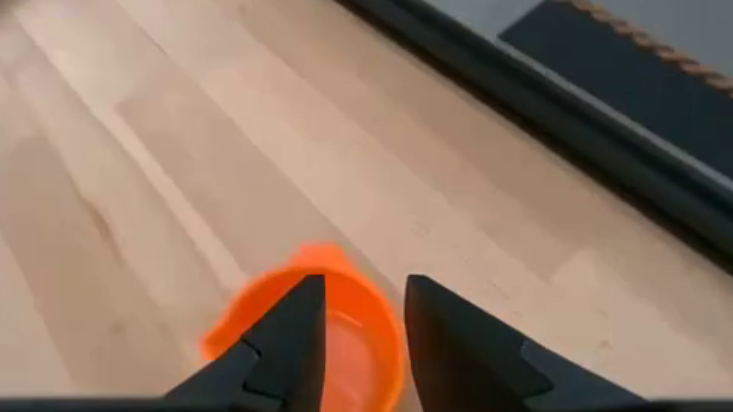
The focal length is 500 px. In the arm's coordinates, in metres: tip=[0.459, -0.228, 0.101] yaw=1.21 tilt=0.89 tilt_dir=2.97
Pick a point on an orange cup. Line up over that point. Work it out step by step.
Orange cup: pixel (364, 336)
Going straight down, the gripper lands at: (398, 367)
Gap right in the image ≈ -0.011 m
Gap up in the image ≈ 0.012 m
Image right, in the arm's axes = (cos(yaw), sin(yaw)) = (cos(1.21), sin(1.21)) = (0.353, 0.936)
Image up, in the arm's axes = (-sin(yaw), cos(yaw)) = (-0.936, 0.353)
Move = gap right × image right + gap up × image up = -0.011 × (0.353, 0.936) + 0.012 × (-0.936, 0.353) = (-0.015, -0.006) m
New position = tip + move = (0.459, -0.228) + (-0.015, -0.006) = (0.444, -0.234) m
Distance to move = √((-0.015)² + (-0.006)²) = 0.016 m
Lined up to begin with (within 0.02 m)? 0.016 < 0.02, so yes
